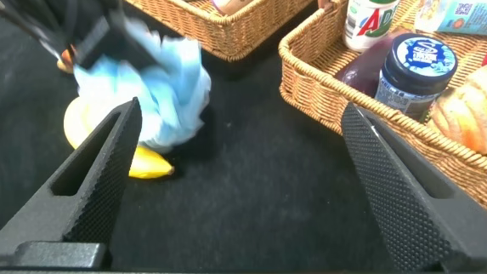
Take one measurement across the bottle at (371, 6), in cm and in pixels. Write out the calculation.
Actual size ≈ 4.9 cm
Edges: (348, 2), (395, 11)
Size in pixels = √((395 - 348)² + (11 - 2)²) = 48 px
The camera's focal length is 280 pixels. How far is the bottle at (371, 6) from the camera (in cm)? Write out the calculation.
Distance = focal length · actual size / size in pixels = 280 · 4.9 / 48 = 28.6 cm
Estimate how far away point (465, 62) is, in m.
0.31
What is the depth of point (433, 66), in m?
0.21
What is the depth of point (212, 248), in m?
0.26
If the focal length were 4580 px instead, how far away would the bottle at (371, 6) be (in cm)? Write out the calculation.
Distance = focal length · actual size / size in pixels = 4580 · 4.9 / 48 = 467.5 cm
